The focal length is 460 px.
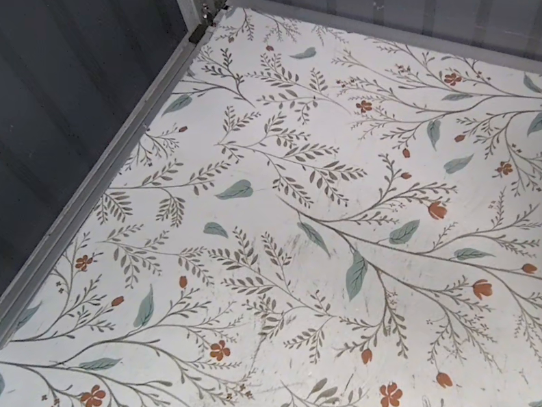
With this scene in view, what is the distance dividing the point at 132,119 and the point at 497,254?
407 millimetres

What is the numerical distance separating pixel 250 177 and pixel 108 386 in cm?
18.9

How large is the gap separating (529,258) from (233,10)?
0.399 m

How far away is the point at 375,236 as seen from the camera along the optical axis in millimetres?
366

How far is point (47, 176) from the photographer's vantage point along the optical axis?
1.585ft

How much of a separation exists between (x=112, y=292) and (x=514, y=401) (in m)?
0.310

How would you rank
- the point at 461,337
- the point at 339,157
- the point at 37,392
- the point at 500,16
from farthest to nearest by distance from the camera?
1. the point at 500,16
2. the point at 339,157
3. the point at 37,392
4. the point at 461,337

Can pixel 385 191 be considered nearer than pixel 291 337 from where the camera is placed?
No

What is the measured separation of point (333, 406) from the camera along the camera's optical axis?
30.2 cm

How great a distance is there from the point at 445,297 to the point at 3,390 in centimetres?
32.5

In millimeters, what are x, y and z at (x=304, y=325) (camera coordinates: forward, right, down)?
(338, 26, 85)

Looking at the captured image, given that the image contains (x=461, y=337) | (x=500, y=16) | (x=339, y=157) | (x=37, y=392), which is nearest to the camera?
(x=461, y=337)

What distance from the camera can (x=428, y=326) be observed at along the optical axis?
1.041ft

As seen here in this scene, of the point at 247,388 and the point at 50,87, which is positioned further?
the point at 50,87

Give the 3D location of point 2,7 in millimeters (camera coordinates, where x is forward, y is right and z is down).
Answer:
(417, -195, -133)

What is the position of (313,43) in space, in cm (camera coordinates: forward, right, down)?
(50.2, 4.9, -15.2)

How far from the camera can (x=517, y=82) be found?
426mm

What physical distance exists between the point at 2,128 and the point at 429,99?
1.197 ft

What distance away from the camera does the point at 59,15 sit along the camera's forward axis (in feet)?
1.516

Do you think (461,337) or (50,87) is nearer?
(461,337)

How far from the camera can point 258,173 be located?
1.388 feet

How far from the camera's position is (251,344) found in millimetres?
338

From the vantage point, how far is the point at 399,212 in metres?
0.374
